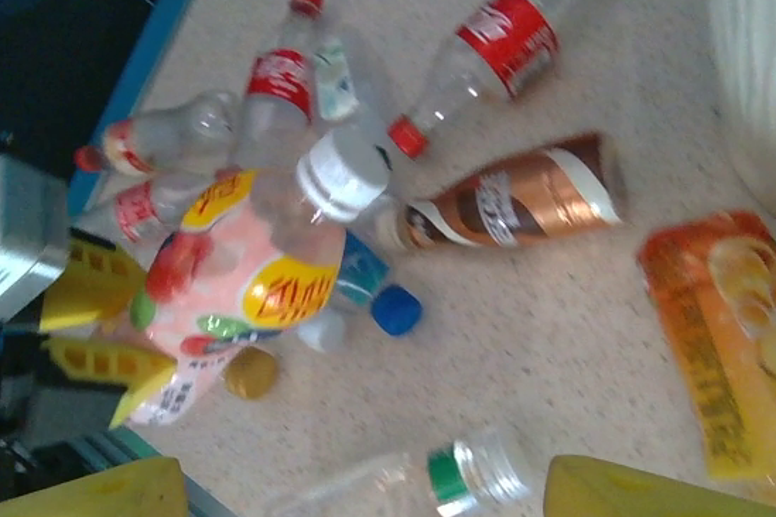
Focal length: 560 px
Compared with panning left, does panning the camera right carry less or more chance of the orange bottle @ <728, 336> blocking the middle of the view?

more

If the rule is 'grab the pink bottle @ <240, 259> unless it is closer to the camera than the brown bottle @ <509, 202>', should the pink bottle @ <240, 259> be grabbed?

no

Seen from the reverse side of a transparent slide of this photo, which side of the orange bottle @ <728, 336> is the brown bottle @ <509, 202> on: left or right?

right

If something is placed just left of the brown bottle @ <509, 202> in the picture, is it on the side of the brown bottle @ <509, 202> that faces the pink bottle @ <240, 259>?

yes

If a robot cleared objects in order of distance from the camera, nearest first, would the brown bottle @ <509, 202> be cleared before the pink bottle @ <240, 259>?

no

